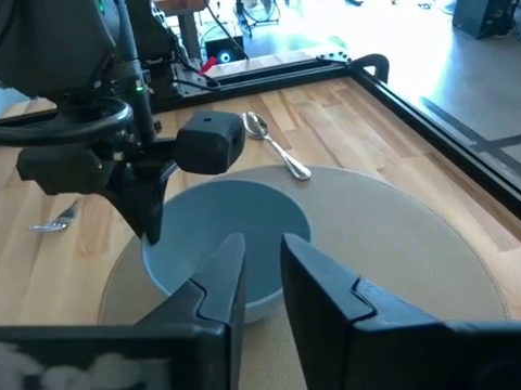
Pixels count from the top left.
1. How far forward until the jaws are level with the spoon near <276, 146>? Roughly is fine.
42 centimeters
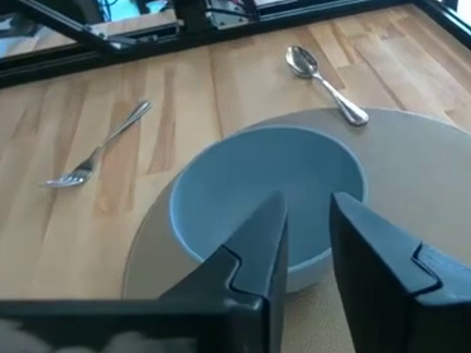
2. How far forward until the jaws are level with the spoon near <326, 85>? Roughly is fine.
42 centimeters
